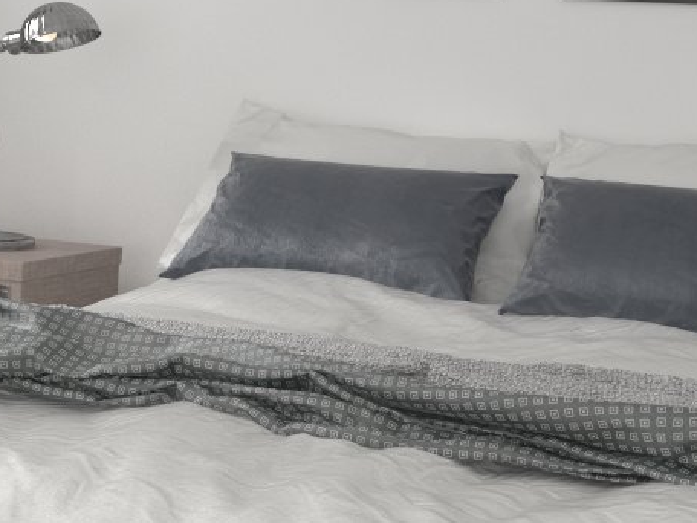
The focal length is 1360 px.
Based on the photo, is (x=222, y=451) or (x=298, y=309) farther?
(x=298, y=309)

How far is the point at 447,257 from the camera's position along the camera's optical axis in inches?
129

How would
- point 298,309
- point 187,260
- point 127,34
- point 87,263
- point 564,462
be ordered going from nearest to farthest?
point 564,462 < point 298,309 < point 187,260 < point 87,263 < point 127,34

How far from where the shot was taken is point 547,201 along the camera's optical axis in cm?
341

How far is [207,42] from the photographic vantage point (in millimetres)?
4178

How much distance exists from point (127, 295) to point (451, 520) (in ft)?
5.67

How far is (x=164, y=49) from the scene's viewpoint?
13.9 feet

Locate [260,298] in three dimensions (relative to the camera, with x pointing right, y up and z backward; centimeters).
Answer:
(-20, -8, -317)

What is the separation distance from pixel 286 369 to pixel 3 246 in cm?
189

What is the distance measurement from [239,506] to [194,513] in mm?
58

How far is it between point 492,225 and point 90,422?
1.63 m

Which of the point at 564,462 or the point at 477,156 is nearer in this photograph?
the point at 564,462

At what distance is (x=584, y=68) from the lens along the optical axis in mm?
3776

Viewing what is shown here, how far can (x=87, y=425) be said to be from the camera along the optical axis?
2125 mm

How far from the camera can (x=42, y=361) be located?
2.26 meters

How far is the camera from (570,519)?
172 centimetres

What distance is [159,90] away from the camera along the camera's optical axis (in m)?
4.25

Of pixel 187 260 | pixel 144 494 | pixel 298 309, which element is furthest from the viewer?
pixel 187 260

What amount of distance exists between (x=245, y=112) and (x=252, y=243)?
2.37ft

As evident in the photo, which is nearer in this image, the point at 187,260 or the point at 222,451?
the point at 222,451

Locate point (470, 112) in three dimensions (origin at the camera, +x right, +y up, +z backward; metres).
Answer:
(0.35, 0.43, -3.91)

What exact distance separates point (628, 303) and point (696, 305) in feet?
0.50

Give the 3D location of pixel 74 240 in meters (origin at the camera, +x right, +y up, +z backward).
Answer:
(-0.87, 0.07, -4.40)
